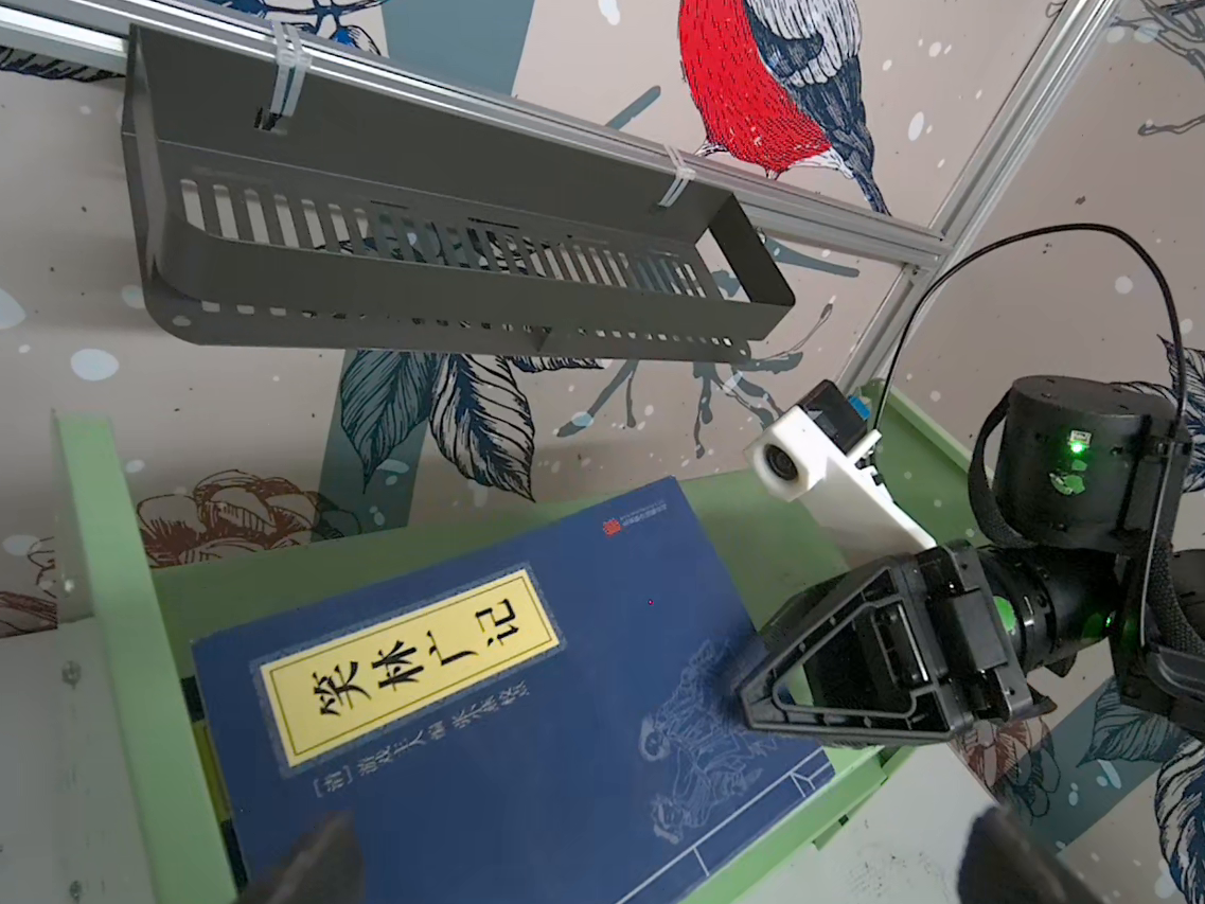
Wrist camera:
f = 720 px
Measured across, the yellow label seen at column 361, row 680 comes to 2.9 cm.
The shelved book seen at column 496, row 703 sits 23.5 cm from the camera.
